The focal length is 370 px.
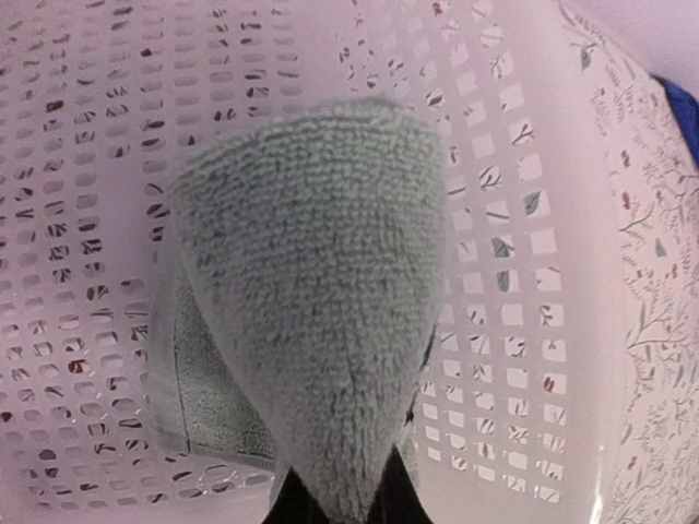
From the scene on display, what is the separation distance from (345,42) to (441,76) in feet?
0.19

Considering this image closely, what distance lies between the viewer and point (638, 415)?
9.97 inches

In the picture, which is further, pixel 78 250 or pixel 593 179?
pixel 593 179

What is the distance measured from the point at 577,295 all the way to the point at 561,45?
20.2 cm

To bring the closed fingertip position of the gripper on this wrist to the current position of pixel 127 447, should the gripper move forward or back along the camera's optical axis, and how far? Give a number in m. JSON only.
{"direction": "forward", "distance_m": 0.037}

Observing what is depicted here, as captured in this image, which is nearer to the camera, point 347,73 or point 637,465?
point 347,73

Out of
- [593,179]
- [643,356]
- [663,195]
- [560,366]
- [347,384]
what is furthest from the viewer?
[663,195]

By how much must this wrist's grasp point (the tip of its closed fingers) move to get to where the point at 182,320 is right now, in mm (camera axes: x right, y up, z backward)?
(-66, 26, -45)

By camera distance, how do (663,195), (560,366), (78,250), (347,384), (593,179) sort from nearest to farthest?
(347,384)
(78,250)
(560,366)
(593,179)
(663,195)

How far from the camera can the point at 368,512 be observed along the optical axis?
0.06m

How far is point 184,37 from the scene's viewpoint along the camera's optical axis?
0.474 ft

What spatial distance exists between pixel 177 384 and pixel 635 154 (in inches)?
15.29

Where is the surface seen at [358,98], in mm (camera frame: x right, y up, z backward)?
(6, 79, -175)

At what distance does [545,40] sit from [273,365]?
300 millimetres

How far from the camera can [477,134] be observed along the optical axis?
0.20 meters

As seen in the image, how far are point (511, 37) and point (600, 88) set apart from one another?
0.362 feet

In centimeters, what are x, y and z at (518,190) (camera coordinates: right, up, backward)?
(10.4, 4.0, -20.6)

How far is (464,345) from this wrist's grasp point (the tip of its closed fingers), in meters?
0.11

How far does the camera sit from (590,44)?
255 millimetres

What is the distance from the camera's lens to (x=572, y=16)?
0.823ft

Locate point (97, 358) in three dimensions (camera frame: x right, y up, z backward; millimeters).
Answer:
(-104, -43, -129)

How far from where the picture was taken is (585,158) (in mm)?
233

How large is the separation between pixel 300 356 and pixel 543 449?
0.724 ft

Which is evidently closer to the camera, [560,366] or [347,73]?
[347,73]

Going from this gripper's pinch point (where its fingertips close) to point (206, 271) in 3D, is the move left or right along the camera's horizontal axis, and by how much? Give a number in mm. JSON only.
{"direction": "left", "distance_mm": 37}

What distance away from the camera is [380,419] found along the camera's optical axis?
0.08 metres

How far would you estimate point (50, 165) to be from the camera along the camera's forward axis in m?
0.12
